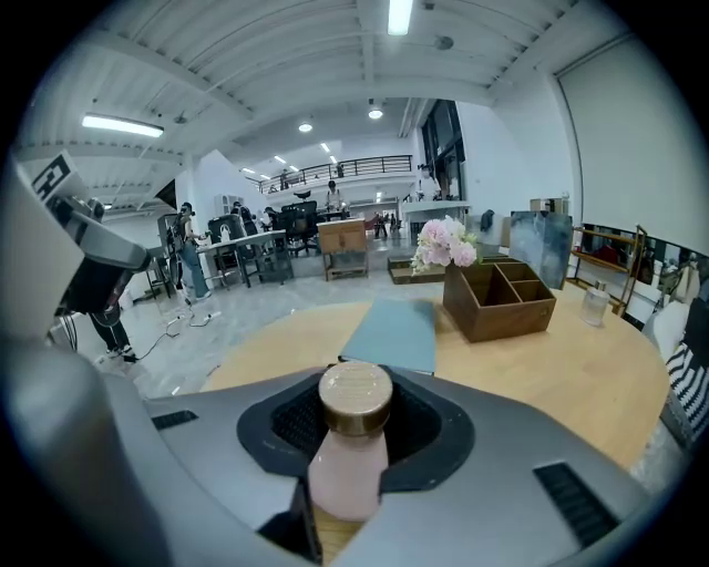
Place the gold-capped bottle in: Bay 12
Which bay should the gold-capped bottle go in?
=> The gold-capped bottle should go in Bay 12.
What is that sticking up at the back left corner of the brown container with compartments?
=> It is a bunch of pale pink flowers.
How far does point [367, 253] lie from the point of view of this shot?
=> 7.1 feet
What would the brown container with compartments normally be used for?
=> Storing and sorting small items
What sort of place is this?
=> A large open-plan office or workspace
